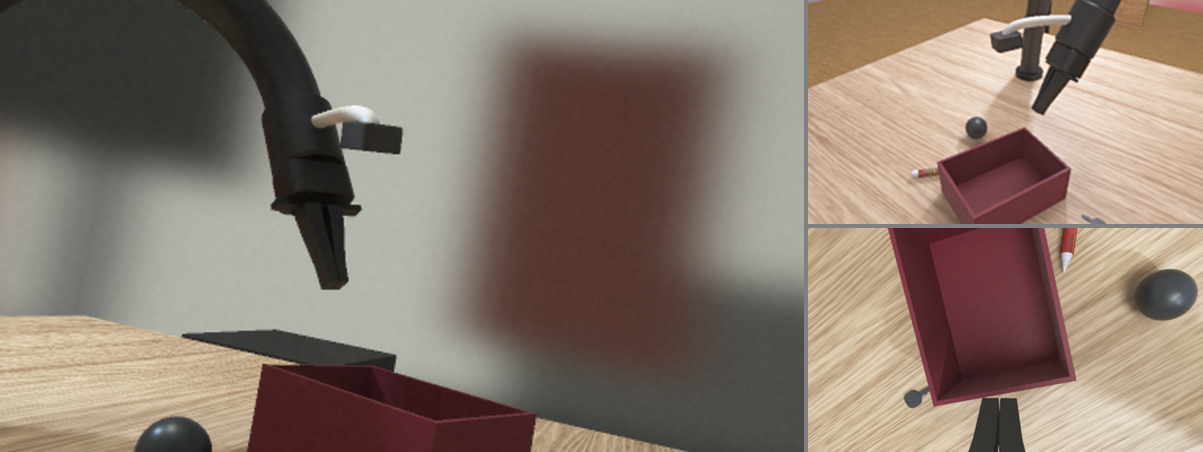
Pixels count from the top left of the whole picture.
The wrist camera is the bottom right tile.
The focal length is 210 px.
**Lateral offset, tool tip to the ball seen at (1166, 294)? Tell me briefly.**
15.2 centimeters right, roughly.

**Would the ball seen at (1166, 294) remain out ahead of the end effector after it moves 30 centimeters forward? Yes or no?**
no

